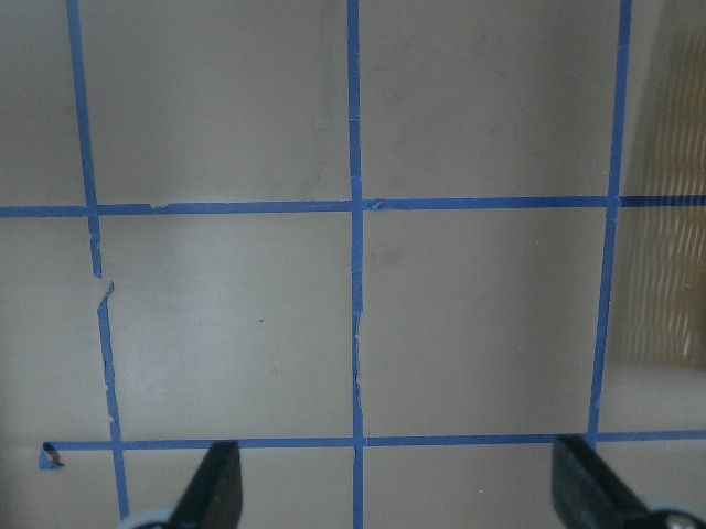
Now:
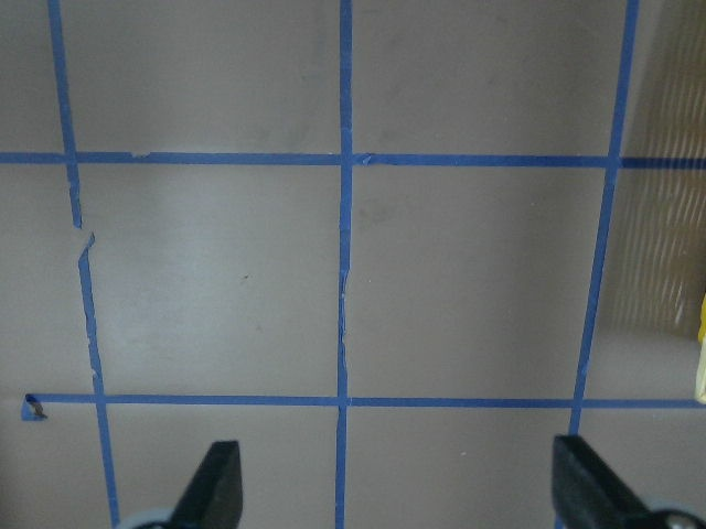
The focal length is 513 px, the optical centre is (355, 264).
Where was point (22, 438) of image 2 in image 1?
[39, 487]
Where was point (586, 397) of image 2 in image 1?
[600, 430]
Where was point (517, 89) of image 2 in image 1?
[518, 135]
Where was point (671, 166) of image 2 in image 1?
[669, 204]
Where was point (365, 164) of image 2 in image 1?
[375, 210]
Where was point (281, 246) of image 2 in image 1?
[295, 290]
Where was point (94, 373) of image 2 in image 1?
[111, 419]
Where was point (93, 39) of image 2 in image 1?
[115, 99]
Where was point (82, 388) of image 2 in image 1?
[99, 435]
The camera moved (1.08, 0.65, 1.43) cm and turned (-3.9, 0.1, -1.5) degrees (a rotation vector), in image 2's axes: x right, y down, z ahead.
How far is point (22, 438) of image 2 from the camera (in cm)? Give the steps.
In image 1: (39, 487)
Lens distortion: small
Corrected for the turn = (39, 487) rotated by (3.9, -0.1, 1.5) degrees = (41, 439)
Shift in x = 41 − 22 = 19 px
Pixels from centre = 41 − 355 = -314 px
Depth = (focal length × move right − pixels from centre × move ahead) / shift = (513 × 1.08 − (-314) × 1.43) / 19 = (554.04 − (-449.02)) / 19 = 1003.06 / 19 = 52.8 cm
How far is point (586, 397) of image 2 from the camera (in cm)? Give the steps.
In image 1: (600, 430)
Lens distortion: small
Corrected for the turn = (600, 430) rotated by (3.9, -0.1, 1.5) degrees = (590, 398)
Shift in x = 590 − 586 = 4 px, too small to triangulate
Depth by eye ≈ 52.0 cm
